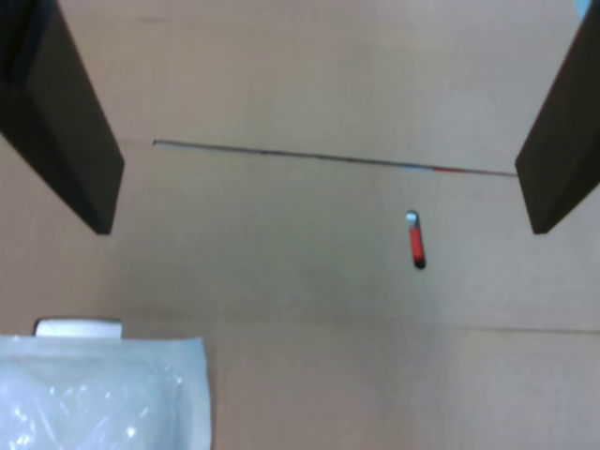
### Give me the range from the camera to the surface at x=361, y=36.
Approx. 29.5 cm

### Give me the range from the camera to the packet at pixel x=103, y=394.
Approx. 16.3 cm

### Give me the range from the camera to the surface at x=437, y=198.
Approx. 25.1 cm

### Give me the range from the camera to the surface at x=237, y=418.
Approx. 18.8 cm

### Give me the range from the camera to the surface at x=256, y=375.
Approx. 19.6 cm

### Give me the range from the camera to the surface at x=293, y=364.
Approx. 20.1 cm

